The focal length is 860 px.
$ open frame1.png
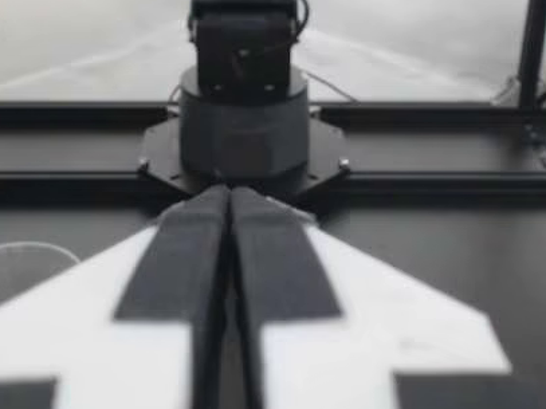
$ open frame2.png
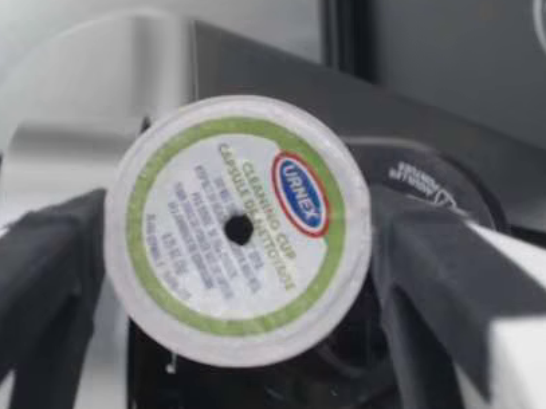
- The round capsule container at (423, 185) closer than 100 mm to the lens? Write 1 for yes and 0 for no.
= 0
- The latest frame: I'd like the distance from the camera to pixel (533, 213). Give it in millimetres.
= 412
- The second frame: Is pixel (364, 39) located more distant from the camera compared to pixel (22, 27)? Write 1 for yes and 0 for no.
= 1
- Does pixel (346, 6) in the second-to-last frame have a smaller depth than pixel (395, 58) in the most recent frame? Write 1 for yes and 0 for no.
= 0
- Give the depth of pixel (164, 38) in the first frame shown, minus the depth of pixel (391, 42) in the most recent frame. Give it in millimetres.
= 369
